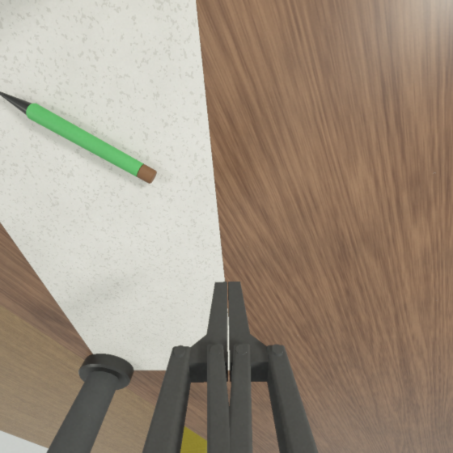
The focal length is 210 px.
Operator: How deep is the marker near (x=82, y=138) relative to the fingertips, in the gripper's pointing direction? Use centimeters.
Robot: 7.5 cm
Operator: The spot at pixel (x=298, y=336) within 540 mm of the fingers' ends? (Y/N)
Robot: Y
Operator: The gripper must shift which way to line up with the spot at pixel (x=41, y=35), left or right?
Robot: left
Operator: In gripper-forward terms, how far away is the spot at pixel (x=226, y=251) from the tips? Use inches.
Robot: 4.1 in
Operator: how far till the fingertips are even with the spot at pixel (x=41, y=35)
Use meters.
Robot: 0.078 m
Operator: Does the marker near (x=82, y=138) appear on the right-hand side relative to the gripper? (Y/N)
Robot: N
